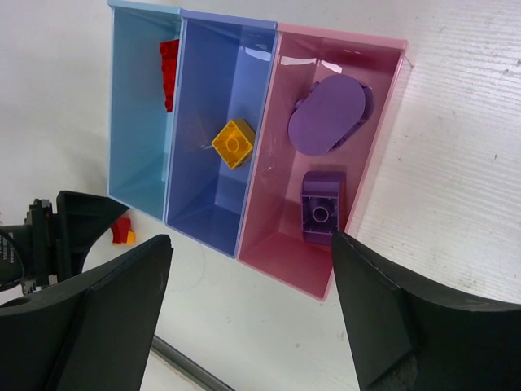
If pixel rows were numbered from the bottom of the photo upward, which of the purple lego at pixel 324,213 or the yellow-orange lego at pixel 234,142 would sit on a higher-numbered row?
(A) the yellow-orange lego
(B) the purple lego
-> A
In a Ken Burns effect going from the yellow-orange lego at pixel 234,142 to the purple lego at pixel 324,213, does the view drift right or left?
(A) right
(B) left
-> A
If the purple lego at pixel 324,213 and the yellow-orange lego at pixel 234,142 were both pushed leftward across the camera's view, which of the purple lego at pixel 324,213 or the yellow-orange lego at pixel 234,142 would be in the lead?
(A) the purple lego
(B) the yellow-orange lego
-> B
